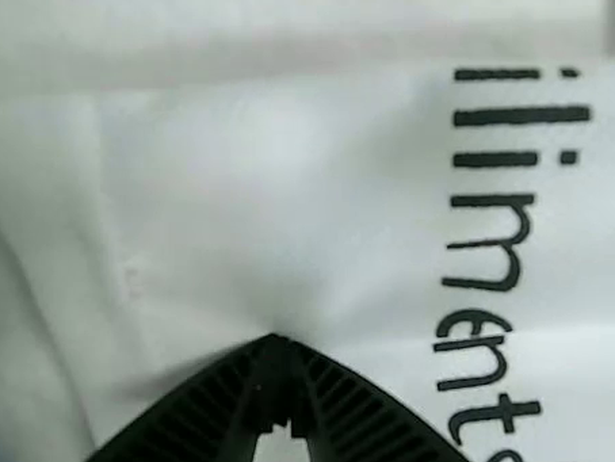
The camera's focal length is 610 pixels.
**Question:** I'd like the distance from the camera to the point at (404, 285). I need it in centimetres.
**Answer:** 15.2 centimetres

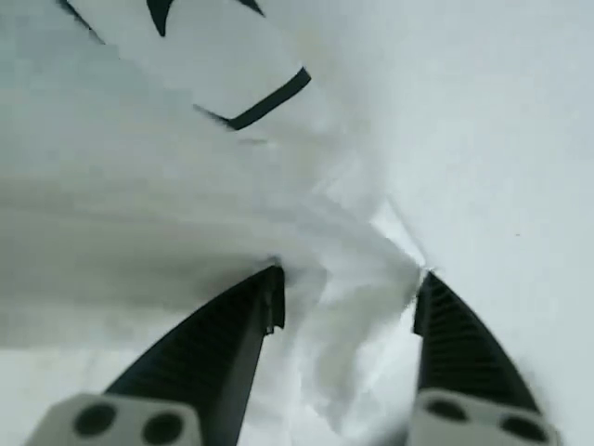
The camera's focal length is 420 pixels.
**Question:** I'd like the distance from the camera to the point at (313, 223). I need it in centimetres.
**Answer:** 15.2 centimetres

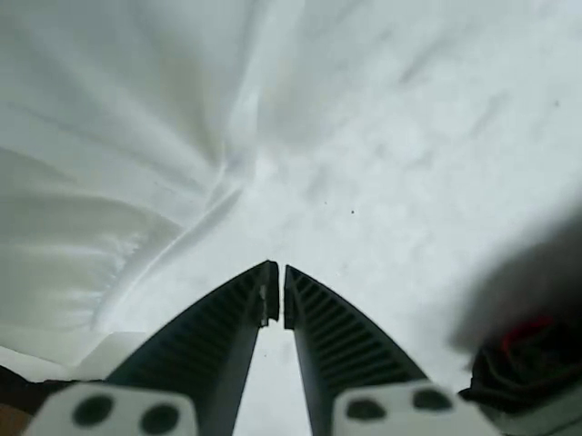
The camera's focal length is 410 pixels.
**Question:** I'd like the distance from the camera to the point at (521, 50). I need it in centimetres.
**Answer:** 11.1 centimetres

